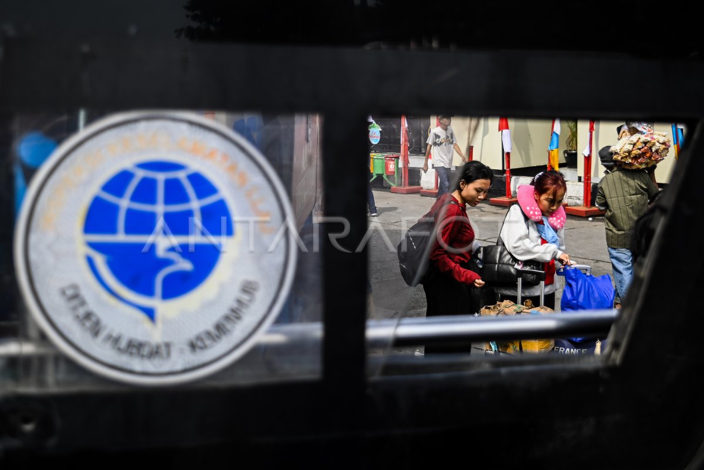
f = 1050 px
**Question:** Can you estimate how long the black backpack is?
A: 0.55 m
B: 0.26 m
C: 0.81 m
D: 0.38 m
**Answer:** D

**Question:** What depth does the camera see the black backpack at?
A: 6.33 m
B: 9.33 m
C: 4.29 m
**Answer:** C

